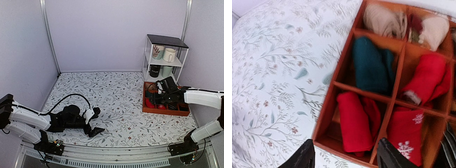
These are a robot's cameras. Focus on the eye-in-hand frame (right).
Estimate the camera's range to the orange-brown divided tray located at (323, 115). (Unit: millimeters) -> around 159 mm
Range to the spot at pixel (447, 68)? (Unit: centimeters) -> around 12.6 cm
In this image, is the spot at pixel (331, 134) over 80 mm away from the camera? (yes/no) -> yes
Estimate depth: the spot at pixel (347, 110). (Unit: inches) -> around 5.9 in
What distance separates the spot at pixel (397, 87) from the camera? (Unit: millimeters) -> around 141 mm
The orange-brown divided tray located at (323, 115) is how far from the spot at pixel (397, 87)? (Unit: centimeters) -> around 10.4 cm
